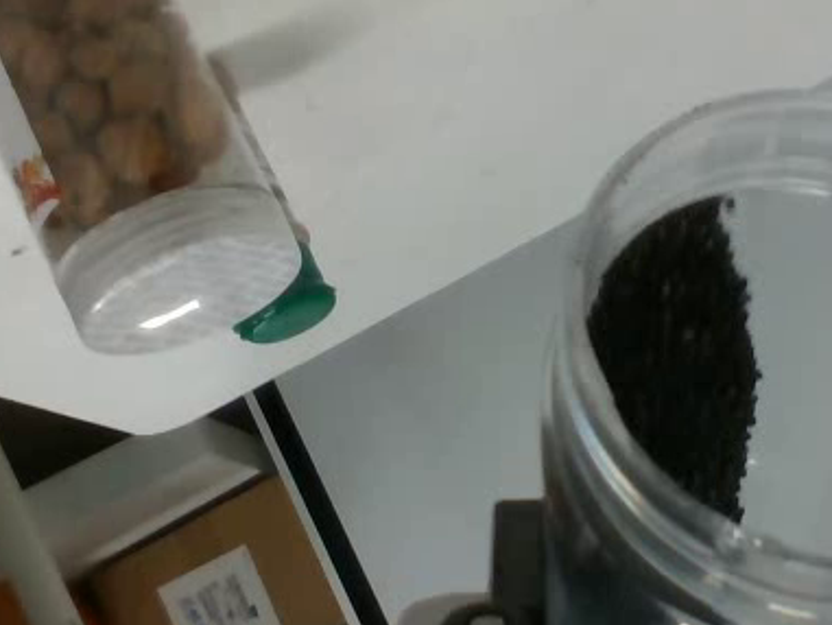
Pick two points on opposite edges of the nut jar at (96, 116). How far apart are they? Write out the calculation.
Real span: about 6.1 cm
Opposite edges: (3, 159), (206, 68)
Apparent span = sqrt((206 - 3)^2 + (159 - 68)^2) = 222 px
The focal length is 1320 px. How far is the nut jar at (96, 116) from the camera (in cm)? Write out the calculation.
Distance from the camera = focal length * real span / apparent span = 1320 * 6.1 / 222 = 36.3 cm
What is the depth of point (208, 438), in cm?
127.9
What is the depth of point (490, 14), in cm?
55.5
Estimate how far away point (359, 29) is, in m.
0.52
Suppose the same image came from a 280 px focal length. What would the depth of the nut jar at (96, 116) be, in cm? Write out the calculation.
Distance from the camera = focal length * real span / apparent span = 280 * 6.1 / 222 = 7.7 cm
